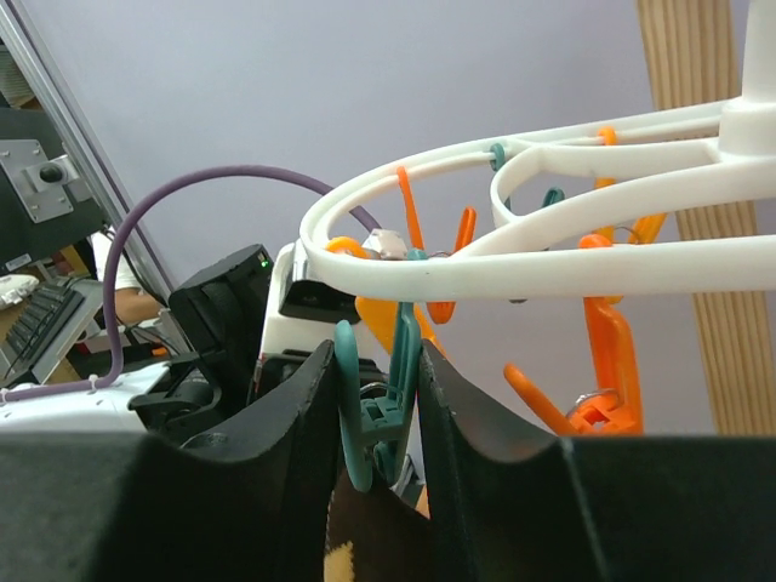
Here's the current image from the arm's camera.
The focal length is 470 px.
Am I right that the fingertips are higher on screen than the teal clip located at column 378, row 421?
yes
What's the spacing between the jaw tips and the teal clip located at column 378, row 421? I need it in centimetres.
2.2
